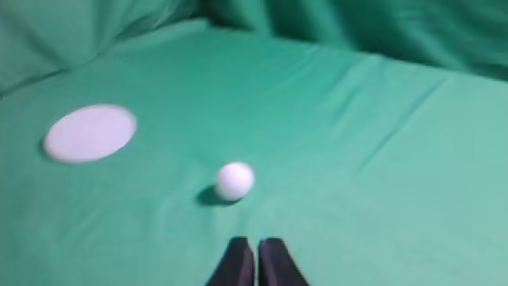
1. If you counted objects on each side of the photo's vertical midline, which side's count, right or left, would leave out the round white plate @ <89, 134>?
right
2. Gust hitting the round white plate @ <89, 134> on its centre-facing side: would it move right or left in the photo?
left
